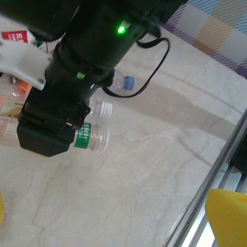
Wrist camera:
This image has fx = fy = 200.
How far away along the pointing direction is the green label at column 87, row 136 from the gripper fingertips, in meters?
0.197
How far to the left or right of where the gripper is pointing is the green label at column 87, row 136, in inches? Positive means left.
+0.9
